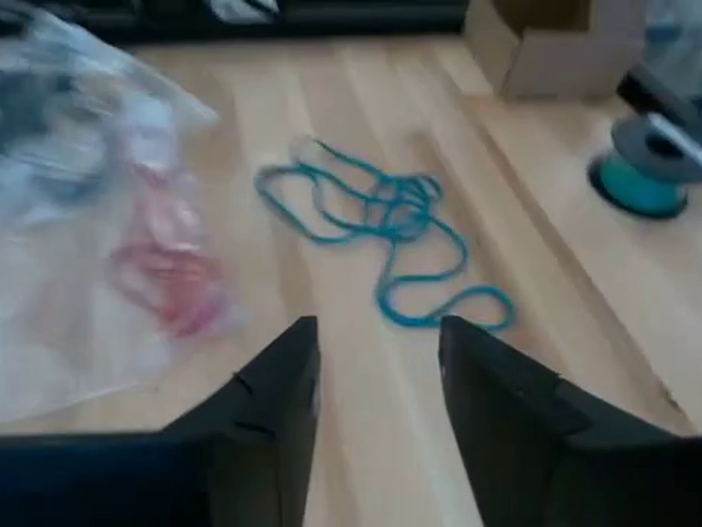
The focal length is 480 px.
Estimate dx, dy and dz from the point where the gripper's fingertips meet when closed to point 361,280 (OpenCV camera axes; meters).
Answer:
(-0.003, -0.009, 0.150)

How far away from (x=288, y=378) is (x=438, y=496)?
0.148m

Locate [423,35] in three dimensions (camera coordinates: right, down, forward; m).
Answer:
(0.068, -0.213, 0.444)

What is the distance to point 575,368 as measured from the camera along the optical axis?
23.6cm

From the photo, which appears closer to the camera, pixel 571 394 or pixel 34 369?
pixel 571 394

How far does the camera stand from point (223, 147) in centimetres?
31.8

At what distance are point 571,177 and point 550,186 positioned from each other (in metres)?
0.021

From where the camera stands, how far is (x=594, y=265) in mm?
281

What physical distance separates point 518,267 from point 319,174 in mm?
136

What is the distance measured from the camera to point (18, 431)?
192mm

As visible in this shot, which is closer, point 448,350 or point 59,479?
point 59,479

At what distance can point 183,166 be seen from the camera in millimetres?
300

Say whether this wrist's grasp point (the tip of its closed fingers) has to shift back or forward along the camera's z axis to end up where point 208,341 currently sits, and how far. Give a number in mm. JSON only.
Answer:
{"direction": "forward", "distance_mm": 118}

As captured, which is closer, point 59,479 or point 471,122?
point 59,479

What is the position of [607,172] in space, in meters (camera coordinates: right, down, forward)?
(0.173, -0.062, 0.321)

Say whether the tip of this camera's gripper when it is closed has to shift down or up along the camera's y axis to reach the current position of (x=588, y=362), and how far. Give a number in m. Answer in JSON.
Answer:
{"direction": "down", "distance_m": 0.032}

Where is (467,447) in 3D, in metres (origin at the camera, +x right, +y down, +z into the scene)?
(0.022, 0.035, 0.092)

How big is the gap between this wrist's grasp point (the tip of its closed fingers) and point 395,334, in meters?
0.132

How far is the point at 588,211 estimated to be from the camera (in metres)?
0.311

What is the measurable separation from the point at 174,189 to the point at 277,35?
0.206 m

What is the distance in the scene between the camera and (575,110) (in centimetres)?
38.7

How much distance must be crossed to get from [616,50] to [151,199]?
35.8 cm

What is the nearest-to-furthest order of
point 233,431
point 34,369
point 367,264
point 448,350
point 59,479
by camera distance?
1. point 59,479
2. point 233,431
3. point 448,350
4. point 34,369
5. point 367,264

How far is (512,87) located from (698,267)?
0.188 metres

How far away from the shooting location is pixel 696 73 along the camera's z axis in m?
1.919

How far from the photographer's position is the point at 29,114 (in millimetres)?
285

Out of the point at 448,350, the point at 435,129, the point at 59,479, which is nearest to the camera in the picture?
the point at 59,479
